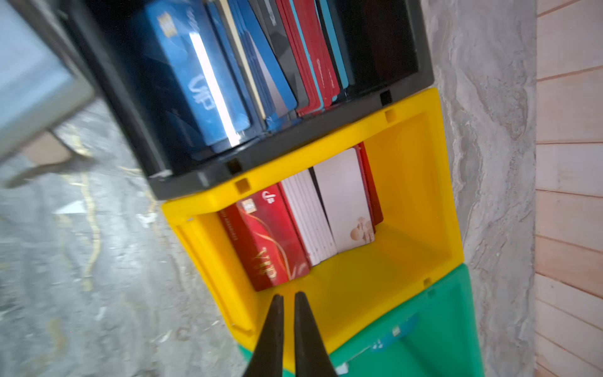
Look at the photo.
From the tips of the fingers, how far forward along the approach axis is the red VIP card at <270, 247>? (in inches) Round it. Approximately 3 in
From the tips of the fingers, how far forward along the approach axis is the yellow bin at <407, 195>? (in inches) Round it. Approximately 3 in
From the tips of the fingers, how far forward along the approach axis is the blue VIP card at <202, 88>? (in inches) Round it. Approximately 4 in
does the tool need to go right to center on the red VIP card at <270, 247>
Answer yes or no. No
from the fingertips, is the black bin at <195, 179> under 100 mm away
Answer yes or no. Yes
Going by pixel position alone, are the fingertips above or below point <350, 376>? Above
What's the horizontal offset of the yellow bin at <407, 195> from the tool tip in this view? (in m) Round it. 0.10 m right
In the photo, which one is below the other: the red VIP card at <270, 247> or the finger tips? The finger tips
